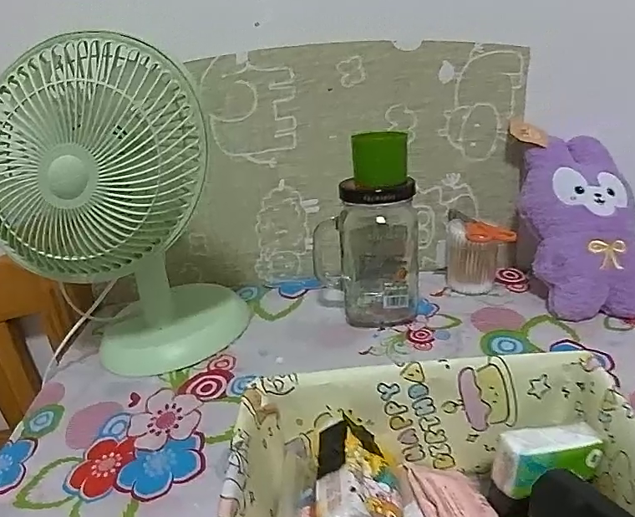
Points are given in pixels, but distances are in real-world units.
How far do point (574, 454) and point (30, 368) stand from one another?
2.409 feet

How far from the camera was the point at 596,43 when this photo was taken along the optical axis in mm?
521

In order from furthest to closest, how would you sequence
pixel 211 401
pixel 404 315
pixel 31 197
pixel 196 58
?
pixel 196 58 > pixel 404 315 > pixel 211 401 > pixel 31 197

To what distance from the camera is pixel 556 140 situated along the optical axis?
0.549 metres

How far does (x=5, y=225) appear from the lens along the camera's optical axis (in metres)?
0.383

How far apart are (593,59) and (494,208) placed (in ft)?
0.760

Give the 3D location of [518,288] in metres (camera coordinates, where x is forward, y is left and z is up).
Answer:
(0.560, -0.229, -0.028)

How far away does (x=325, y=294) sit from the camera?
594 millimetres

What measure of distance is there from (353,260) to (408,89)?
8.73 inches

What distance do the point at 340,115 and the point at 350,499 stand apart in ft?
1.520

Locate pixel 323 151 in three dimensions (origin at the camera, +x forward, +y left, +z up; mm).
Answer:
(593, -4, 126)

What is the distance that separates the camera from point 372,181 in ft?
1.539

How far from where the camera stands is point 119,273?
1.437 ft

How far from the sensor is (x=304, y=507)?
0.225m

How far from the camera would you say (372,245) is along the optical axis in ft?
1.564

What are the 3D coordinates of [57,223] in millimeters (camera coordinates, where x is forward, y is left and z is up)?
(385, 212, 41)

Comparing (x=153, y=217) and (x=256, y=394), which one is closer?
(x=256, y=394)

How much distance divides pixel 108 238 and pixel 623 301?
1.623 feet

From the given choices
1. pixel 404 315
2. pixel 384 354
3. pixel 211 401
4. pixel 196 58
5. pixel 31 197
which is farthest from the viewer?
pixel 196 58

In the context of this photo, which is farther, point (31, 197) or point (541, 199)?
point (541, 199)

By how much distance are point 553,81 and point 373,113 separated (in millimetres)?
214

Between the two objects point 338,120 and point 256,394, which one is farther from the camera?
point 338,120

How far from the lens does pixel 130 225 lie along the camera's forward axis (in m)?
0.398
